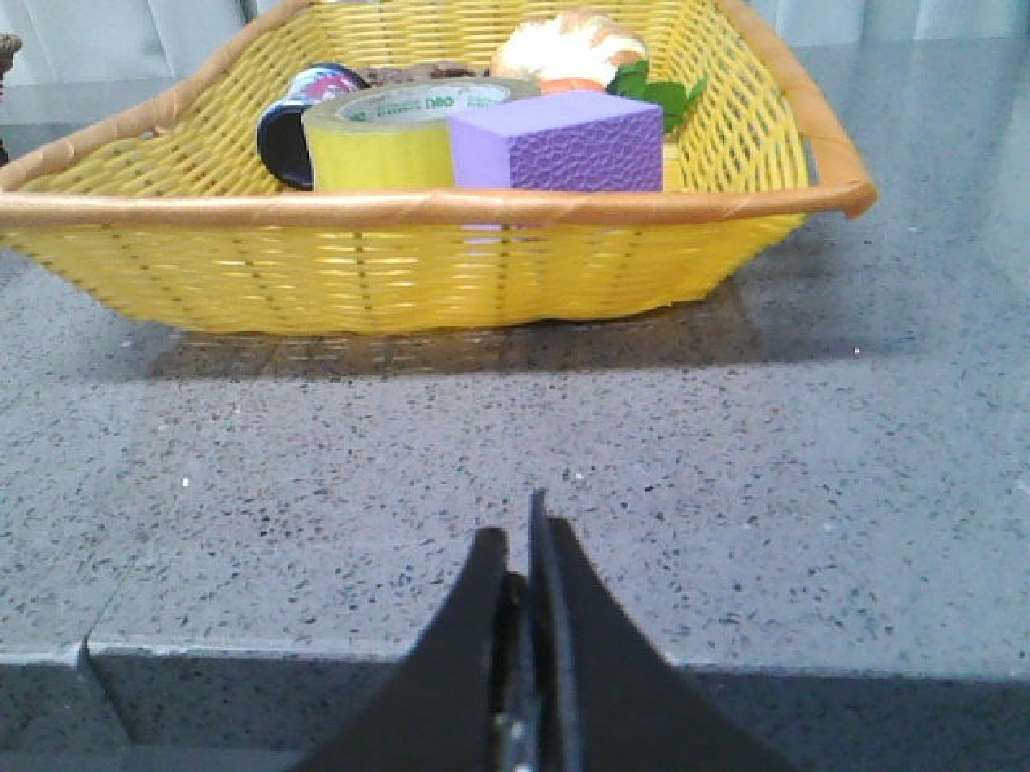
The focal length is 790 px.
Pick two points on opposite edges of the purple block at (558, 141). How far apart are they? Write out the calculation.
True size: about 8.0 cm
Edge pixels: (451, 141), (662, 141)
Apparent size = 662 - 451 = 211 px
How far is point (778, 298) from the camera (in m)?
0.306
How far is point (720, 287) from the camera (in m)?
0.317
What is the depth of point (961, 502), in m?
0.209
